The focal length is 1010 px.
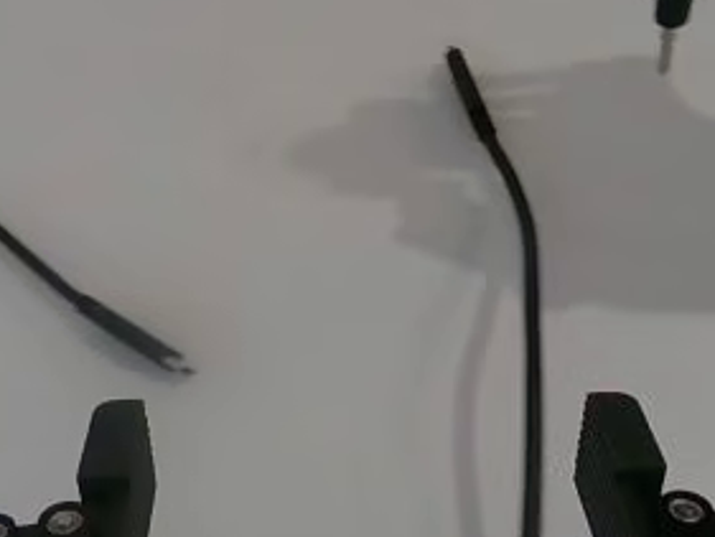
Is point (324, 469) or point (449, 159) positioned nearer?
point (324, 469)

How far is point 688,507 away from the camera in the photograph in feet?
0.476

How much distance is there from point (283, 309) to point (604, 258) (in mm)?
99

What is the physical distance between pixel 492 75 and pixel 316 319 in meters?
0.123

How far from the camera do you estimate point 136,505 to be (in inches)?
5.91

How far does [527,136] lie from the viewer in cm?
34.3

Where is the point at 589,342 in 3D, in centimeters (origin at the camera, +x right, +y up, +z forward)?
(6.7, -2.2, 28.9)

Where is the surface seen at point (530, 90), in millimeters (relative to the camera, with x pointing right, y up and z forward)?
(60, 62, 358)

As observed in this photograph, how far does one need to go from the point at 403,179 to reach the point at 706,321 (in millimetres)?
104

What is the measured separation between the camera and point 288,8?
1.273 feet

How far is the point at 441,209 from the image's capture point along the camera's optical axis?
0.323 metres

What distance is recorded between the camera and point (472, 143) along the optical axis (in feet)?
1.120

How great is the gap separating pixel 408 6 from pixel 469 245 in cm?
12.0

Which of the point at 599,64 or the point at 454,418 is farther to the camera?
the point at 599,64

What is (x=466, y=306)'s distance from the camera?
0.978 ft

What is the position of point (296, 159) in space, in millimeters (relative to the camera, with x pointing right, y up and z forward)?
(-20, 36, 337)

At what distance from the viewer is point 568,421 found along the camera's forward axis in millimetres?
273

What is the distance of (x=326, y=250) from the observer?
312 millimetres

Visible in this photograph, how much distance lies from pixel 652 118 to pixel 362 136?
9.9 centimetres

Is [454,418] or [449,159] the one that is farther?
[449,159]

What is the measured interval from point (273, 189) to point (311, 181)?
0.013m
